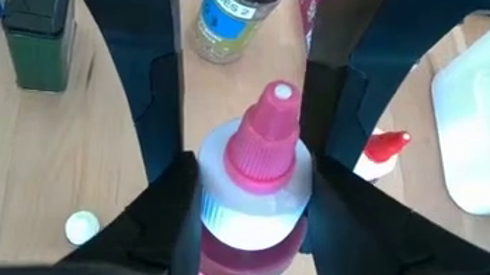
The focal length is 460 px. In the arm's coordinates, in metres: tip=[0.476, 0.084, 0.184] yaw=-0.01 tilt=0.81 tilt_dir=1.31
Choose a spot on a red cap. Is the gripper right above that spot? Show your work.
Red cap: at (264, 139)
Spot straight below the gripper: (259, 174)
Error right in the image ≈ -0.007 m
Error up in the image ≈ 0.001 m
Image right, in the arm's axes = (cos(yaw), sin(yaw)) = (cos(-0.01), sin(-0.01)) = (1.000, -0.010)
Image up, in the arm's axes = (-sin(yaw), cos(yaw)) = (0.010, 1.000)
Move = error right · image right + error up · image up = -0.007 · (1.000, -0.010) + 0.001 · (0.010, 1.000) = (-0.007, 0.001) m
New position = tip + move = (0.476, 0.084) + (-0.007, 0.001) = (0.469, 0.085) m
Length of the move = √((-0.007)² + 0.001²) = 0.007 m
Lined up (within 0.02 m)? 0.007 < 0.02, so yes
